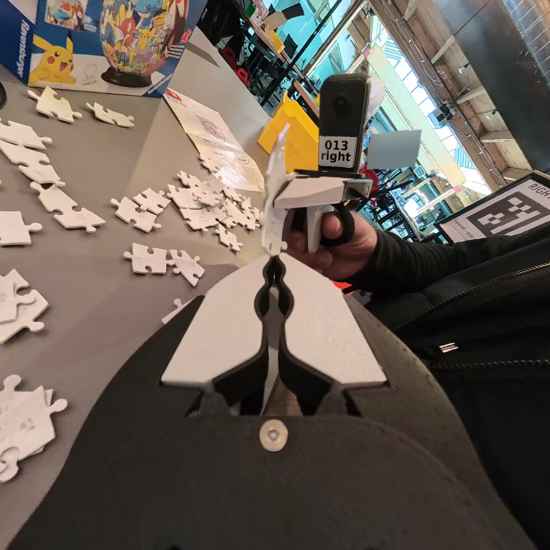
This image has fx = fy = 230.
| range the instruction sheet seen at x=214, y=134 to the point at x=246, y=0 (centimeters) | 330 |
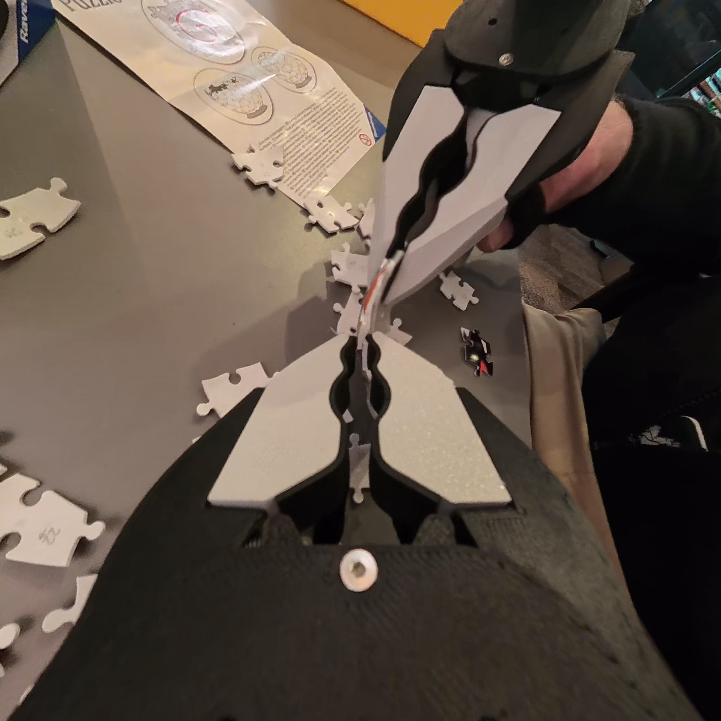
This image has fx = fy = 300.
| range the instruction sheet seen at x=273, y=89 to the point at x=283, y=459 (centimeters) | 28 |
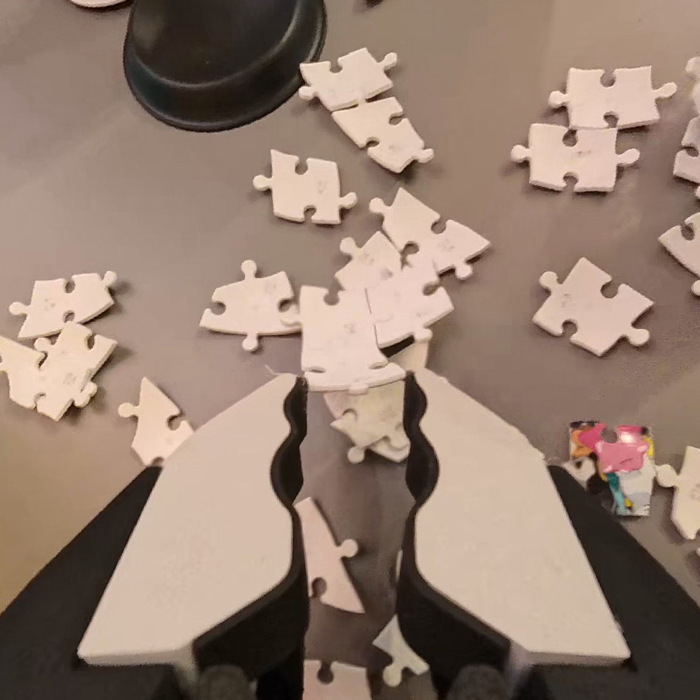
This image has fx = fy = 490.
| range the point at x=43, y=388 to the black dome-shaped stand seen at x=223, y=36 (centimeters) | 16 |
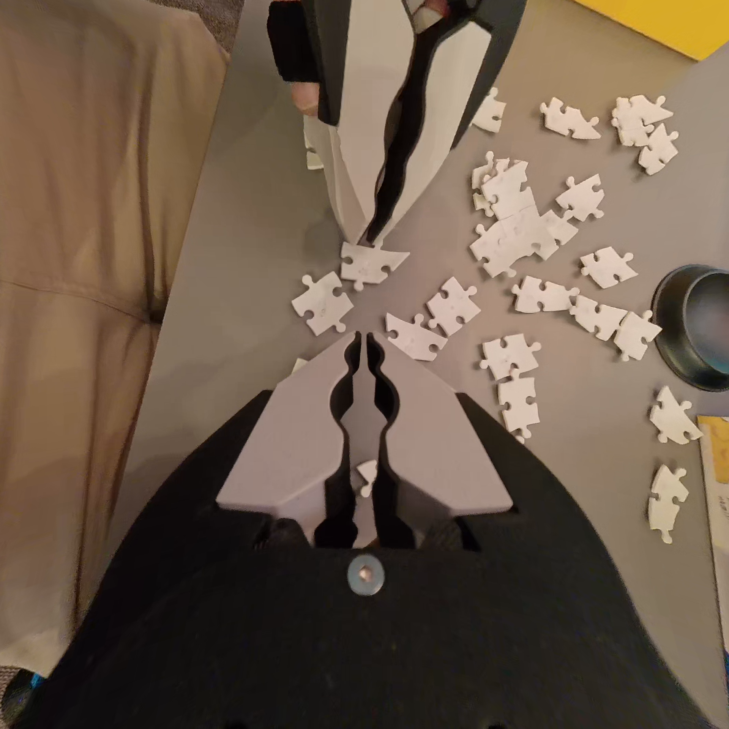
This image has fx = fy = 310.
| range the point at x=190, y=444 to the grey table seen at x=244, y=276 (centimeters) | 10 |
